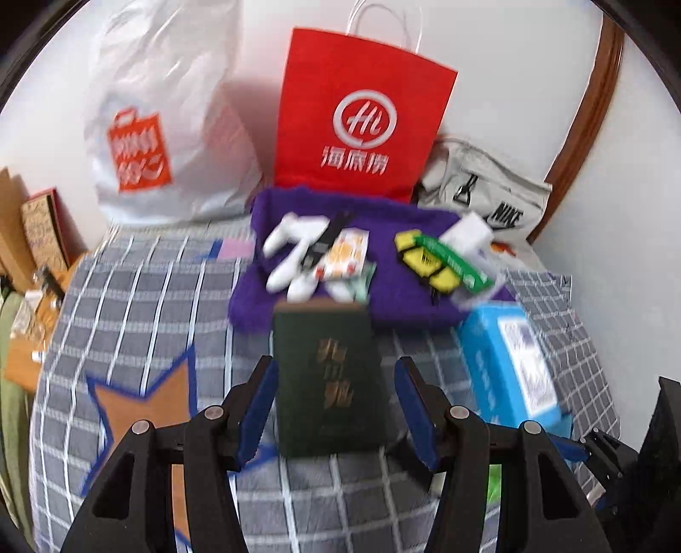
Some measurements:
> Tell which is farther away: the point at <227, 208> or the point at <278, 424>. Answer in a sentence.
Of the point at <227, 208> and the point at <278, 424>, the one farther from the camera is the point at <227, 208>.
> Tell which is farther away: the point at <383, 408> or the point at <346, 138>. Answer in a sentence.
Of the point at <383, 408> and the point at <346, 138>, the one farther from the camera is the point at <346, 138>.
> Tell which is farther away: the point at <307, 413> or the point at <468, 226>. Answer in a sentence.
Of the point at <307, 413> and the point at <468, 226>, the one farther from the camera is the point at <468, 226>.
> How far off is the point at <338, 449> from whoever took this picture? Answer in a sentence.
The point at <338, 449> has a depth from the camera of 14.1 centimeters.
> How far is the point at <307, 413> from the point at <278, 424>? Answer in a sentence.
Measured point to point, the point at <307, 413> and the point at <278, 424> are 2.0 centimeters apart.
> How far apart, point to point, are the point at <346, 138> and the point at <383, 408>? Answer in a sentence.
Between the point at <346, 138> and the point at <383, 408>, the distance is 32.7 centimeters.
